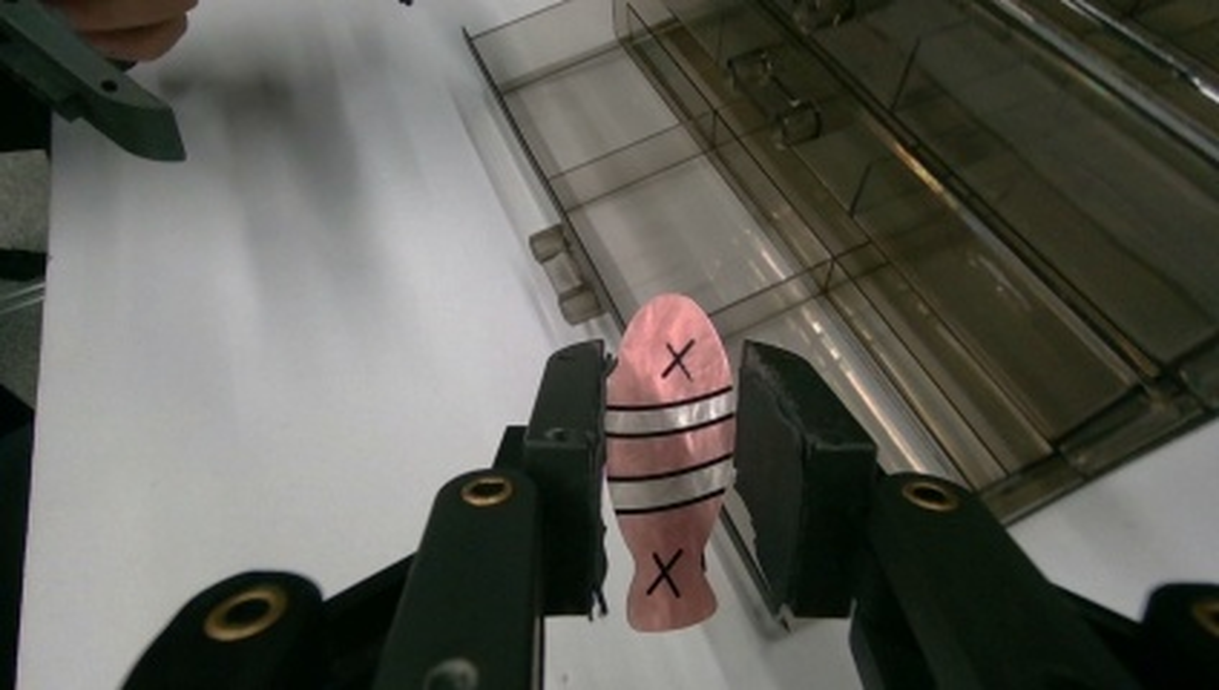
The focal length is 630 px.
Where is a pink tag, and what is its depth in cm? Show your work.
Location: (671, 403)
Opposite edges: (671, 294), (671, 628)
Span in pixels = 628 - 294 = 334 px
True span: about 4.8 cm
Depth = focal length * true span / span in pixels = 630 * 4.8 / 334 = 9.1 cm
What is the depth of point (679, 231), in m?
0.214
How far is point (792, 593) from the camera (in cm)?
7.4
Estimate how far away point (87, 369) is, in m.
0.210
